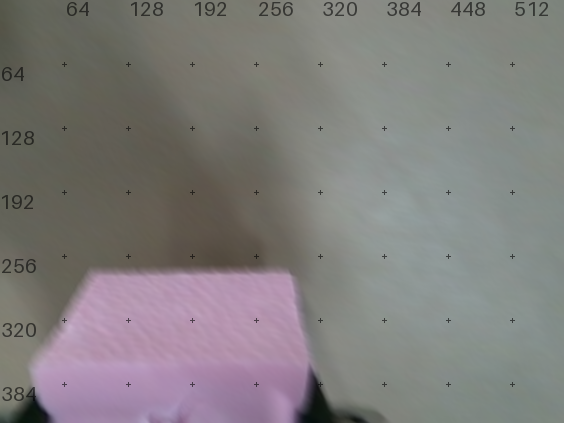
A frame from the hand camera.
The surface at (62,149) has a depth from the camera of 19 centimetres.
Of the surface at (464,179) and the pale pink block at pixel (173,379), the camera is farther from the surface at (464,179).
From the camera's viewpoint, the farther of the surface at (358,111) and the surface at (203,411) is the surface at (358,111).
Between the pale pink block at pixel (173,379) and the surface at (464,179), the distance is 12 centimetres.
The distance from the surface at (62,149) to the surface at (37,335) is 7 centimetres.
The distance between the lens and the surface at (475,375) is 21 centimetres.
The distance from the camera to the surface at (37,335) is 20 centimetres.
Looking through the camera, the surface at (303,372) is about 13 centimetres away.
